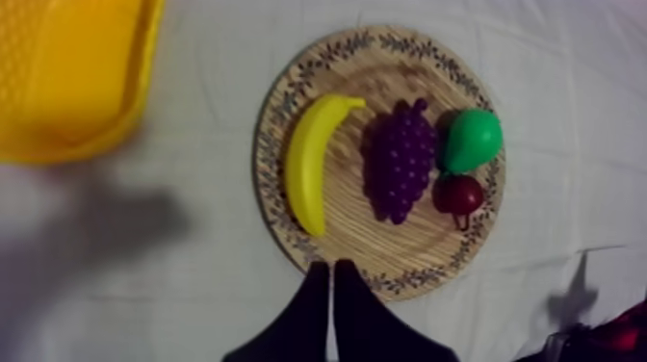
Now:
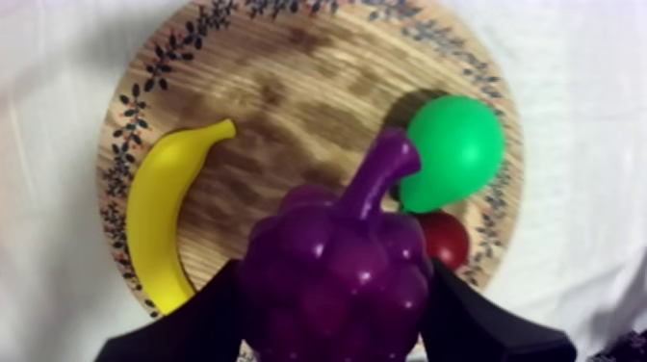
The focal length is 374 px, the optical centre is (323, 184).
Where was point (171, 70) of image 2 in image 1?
[334, 60]
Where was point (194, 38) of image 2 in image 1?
[350, 48]
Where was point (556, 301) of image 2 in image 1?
[525, 272]
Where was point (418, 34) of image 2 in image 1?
[457, 79]
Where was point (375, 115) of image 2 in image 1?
[432, 118]
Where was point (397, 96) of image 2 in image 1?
[443, 111]
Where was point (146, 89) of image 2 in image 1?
[316, 65]
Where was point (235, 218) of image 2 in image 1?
[350, 159]
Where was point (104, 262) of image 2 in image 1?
[239, 176]
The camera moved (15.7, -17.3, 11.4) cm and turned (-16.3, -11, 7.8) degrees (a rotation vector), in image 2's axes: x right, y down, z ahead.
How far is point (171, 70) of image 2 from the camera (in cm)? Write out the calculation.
In image 1: (334, 60)
Lens distortion: too large to triangulate
Depth ≈ 22.3 cm
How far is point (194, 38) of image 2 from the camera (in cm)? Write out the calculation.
In image 1: (350, 48)
Lens distortion: too large to triangulate
Depth ≈ 21.9 cm
